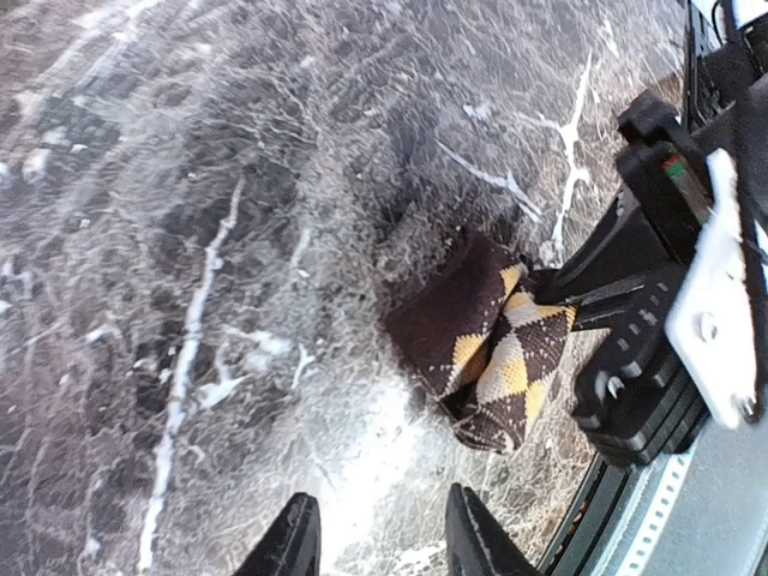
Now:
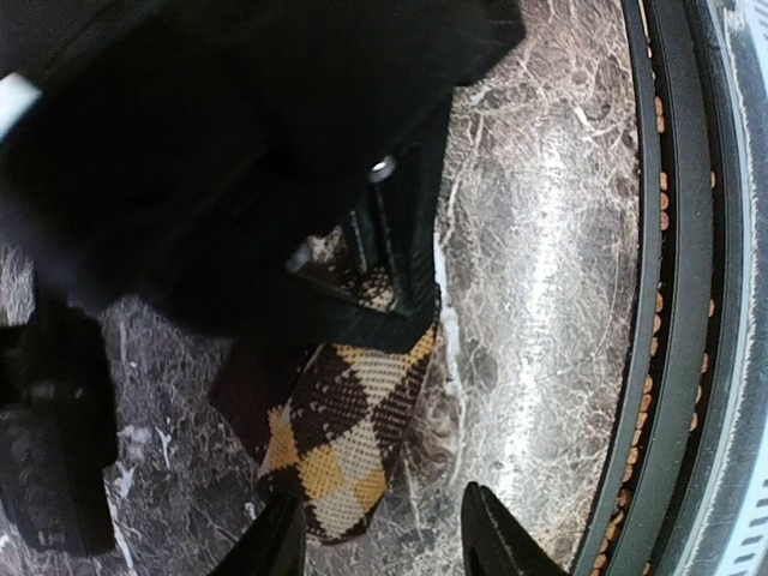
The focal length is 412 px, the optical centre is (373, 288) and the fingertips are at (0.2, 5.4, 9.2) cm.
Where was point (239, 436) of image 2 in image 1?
[404, 365]
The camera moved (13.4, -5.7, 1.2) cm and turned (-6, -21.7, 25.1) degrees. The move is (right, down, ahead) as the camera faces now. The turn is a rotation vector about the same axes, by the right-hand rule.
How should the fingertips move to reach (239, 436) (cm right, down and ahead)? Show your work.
Match in image 1: (404, 365)
Lens distortion: large, but it has little effect on this depth
Without the rotation = (404, 365) rotated by (6, 21.7, -25.1) degrees = (592, 269)
Shift in x = 592 - 239 = 353 px
Pixels from centre = 592 - 373 = 219 px
Depth = (focal length · move right - pixels from centre · move ahead) / shift = (412 · 13.4 - 219 · 1.2) / 353 = (5520.8 - 262.8) / 353 = 5258 / 353 = 14.9 cm
Right of the camera ≈ -5.3 cm
Down from the camera ≈ 5.8 cm
Offset = (right, down, depth) - fingertips = (-5.3, 5.8, 14.9) - (0.2, 5.4, 9.2) = (-5.5, 0.4, 5.7) cm
If I closed now, would that point be between the fingertips? no
